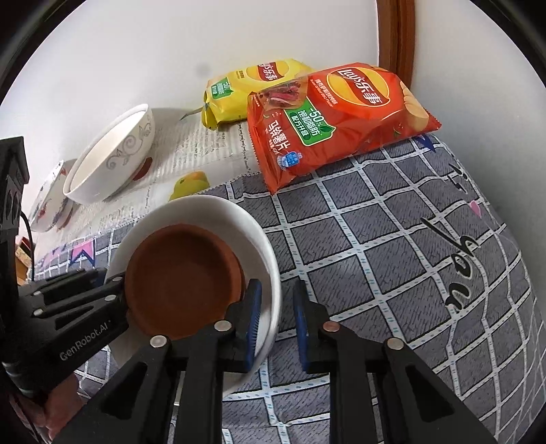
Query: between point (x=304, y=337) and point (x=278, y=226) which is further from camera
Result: Point (x=278, y=226)
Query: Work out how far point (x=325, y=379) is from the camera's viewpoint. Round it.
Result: 0.10 metres
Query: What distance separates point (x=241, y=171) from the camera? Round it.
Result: 0.20 metres
